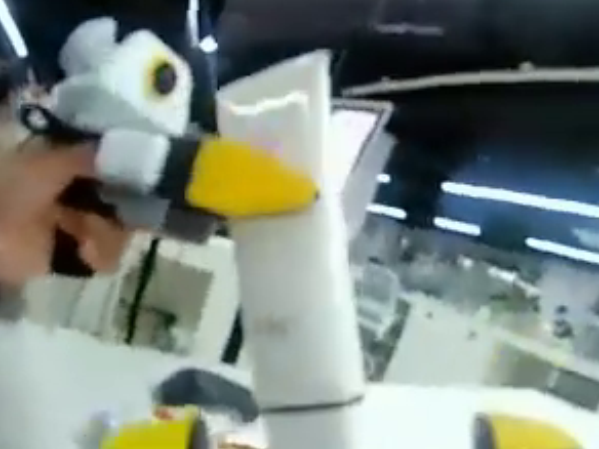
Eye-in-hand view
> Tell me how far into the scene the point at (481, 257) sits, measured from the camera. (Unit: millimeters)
Approximately 5184 mm.
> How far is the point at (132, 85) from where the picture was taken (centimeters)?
Approximately 22.3 cm.
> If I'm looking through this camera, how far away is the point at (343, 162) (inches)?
Approximately 26.7 in.
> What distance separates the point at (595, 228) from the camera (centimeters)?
Approximately 431.1 cm.
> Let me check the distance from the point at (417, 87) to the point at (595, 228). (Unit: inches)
Approximately 111.9 in.
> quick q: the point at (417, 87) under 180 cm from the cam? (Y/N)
N.
